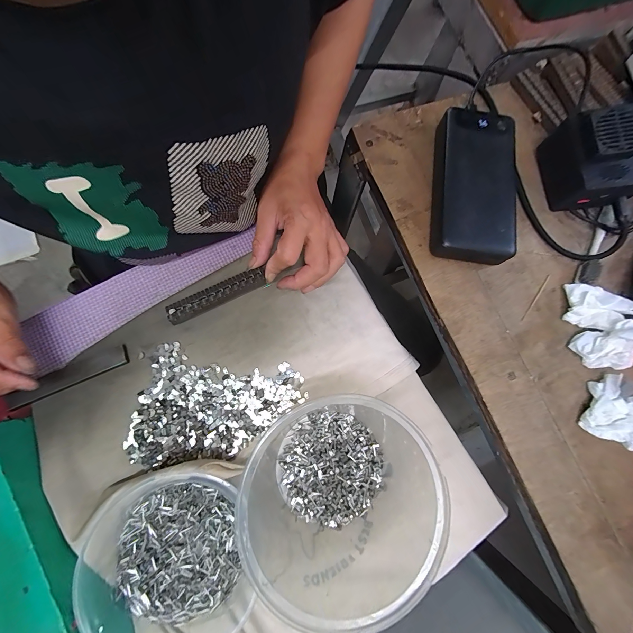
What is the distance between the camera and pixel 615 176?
0.803 feet

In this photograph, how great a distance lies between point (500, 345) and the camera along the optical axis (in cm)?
25.8

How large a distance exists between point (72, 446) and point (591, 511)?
1.428 ft

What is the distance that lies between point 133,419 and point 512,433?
33.2 cm

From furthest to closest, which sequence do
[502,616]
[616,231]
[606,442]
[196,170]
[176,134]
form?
[502,616]
[616,231]
[606,442]
[196,170]
[176,134]

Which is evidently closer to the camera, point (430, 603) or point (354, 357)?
point (354, 357)

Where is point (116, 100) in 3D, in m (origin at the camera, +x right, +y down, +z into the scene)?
(-0.111, -0.119, 0.153)

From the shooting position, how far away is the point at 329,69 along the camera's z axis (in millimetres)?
263

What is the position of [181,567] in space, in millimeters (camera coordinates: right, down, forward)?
(-101, 188, 207)

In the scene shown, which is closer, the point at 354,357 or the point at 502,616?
the point at 354,357

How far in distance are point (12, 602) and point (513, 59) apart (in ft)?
2.56

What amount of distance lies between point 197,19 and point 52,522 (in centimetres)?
34.2

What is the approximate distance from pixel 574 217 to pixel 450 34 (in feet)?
2.79

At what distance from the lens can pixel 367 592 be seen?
0.24m

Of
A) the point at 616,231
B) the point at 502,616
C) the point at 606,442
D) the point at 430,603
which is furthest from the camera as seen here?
the point at 430,603

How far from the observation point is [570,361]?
0.848 feet

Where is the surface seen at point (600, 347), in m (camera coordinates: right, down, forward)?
(0.253, 0.028, 0.246)

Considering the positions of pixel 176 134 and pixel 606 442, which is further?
pixel 606 442

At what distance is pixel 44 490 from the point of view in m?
0.21

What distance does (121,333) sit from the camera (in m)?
0.26

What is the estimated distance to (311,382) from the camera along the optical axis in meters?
0.26

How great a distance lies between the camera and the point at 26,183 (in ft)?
0.61

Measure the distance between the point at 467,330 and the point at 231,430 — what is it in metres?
0.23
